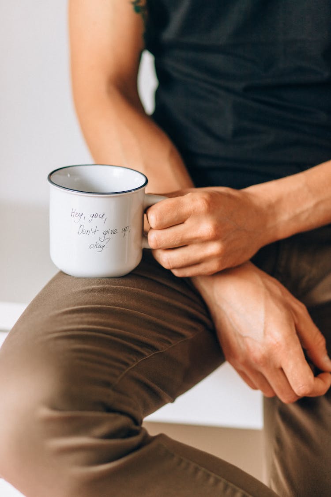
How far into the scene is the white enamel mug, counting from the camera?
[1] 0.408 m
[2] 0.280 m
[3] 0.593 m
3
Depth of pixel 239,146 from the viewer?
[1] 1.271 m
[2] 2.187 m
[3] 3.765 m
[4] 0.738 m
4
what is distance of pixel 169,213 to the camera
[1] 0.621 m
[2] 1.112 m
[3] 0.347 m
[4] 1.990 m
1
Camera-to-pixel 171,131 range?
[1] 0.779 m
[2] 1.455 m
1
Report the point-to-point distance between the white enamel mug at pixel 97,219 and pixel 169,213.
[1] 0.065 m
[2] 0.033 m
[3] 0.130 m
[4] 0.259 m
1
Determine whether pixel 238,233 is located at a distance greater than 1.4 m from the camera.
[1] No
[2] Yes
1
